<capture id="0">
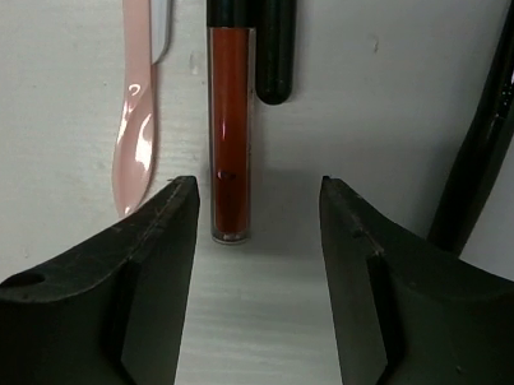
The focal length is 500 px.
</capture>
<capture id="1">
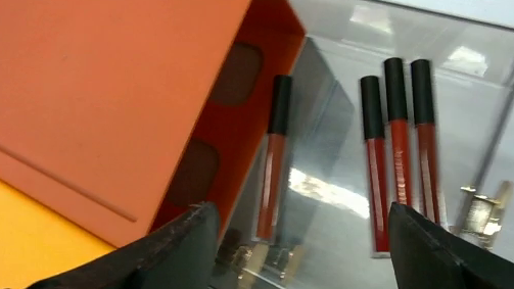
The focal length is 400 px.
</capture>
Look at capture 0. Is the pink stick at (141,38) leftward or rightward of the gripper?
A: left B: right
A
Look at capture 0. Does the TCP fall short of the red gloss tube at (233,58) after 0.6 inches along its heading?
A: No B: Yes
B
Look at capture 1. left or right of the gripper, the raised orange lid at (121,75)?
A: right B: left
B
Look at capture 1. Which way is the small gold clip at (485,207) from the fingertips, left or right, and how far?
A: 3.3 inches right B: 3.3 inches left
A
